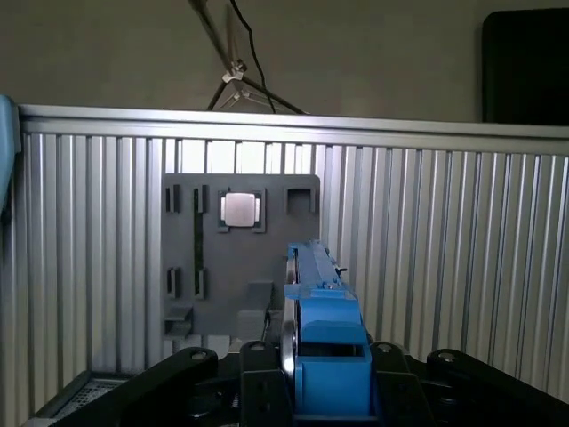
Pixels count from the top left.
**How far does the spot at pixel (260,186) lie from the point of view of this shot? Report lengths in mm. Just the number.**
460

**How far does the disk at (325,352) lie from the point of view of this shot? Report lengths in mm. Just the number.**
113

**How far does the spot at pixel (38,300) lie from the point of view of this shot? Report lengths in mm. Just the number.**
468

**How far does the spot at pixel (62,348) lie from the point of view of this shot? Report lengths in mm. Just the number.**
472

